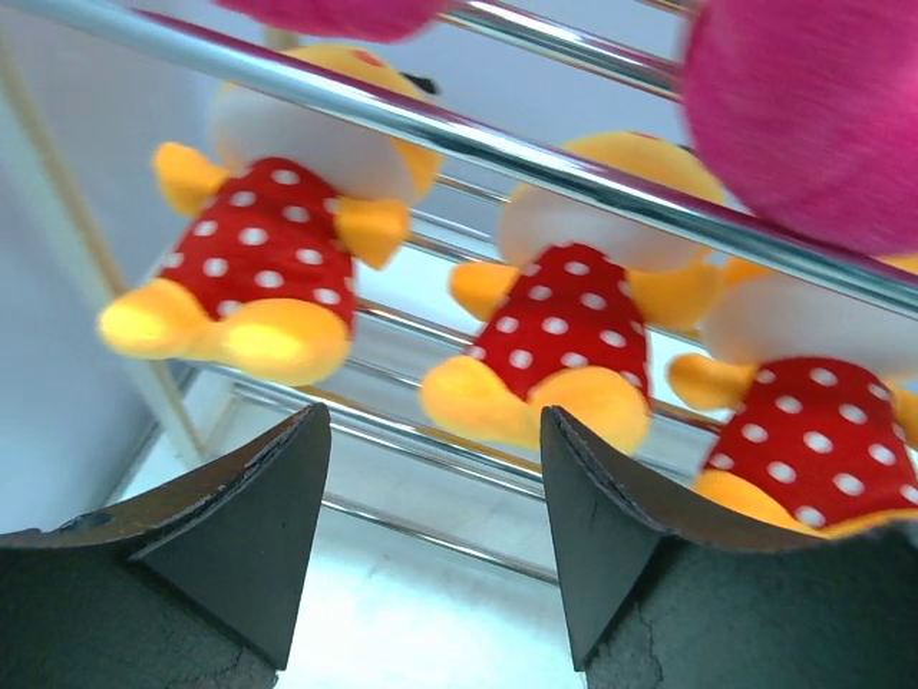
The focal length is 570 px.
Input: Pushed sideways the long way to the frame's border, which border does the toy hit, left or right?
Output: right
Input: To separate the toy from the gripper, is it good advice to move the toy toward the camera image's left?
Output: yes
